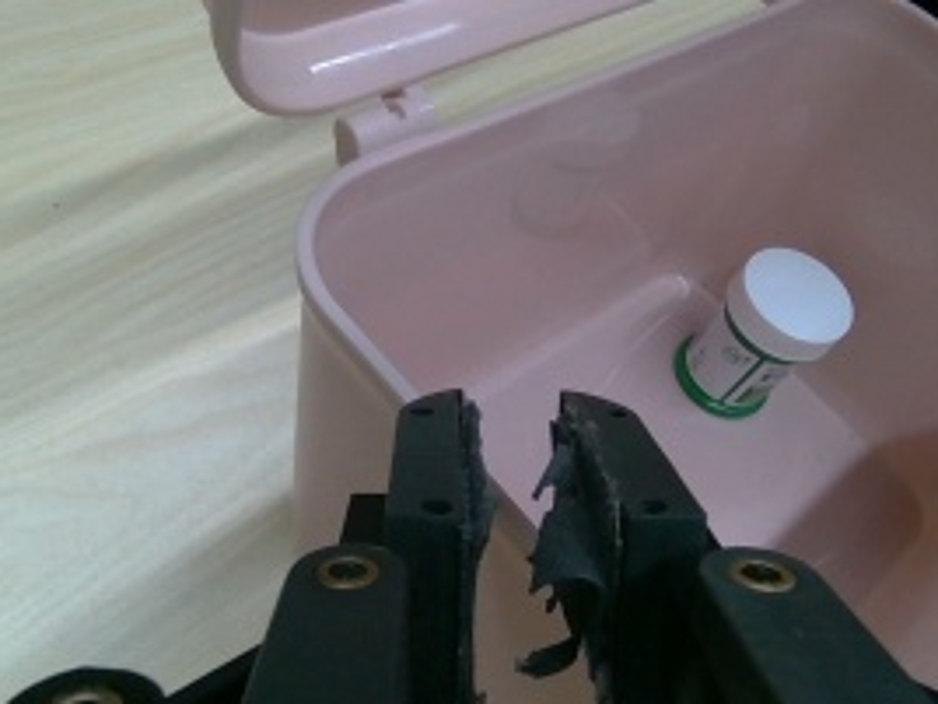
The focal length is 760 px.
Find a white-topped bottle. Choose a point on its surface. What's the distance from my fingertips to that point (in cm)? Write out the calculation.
Where the fingertips would meet: pixel (512, 470), depth ≈ 11.4 cm
White-topped bottle: pixel (785, 316), depth ≈ 24.9 cm
Forward = object depth − fingertip depth = 24.9 − 11.4 = 13.5 cm
Right of the fingertips ≈ 10.1 cm
Down from the fingertips ≈ -4.2 cm
Distance = √(forward² + right² + down²) = √(13.5² + 10.1² + (-4.2)²) = 17.4 cm
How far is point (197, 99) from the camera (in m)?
0.323
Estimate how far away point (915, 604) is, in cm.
26.2
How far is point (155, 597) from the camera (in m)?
0.217
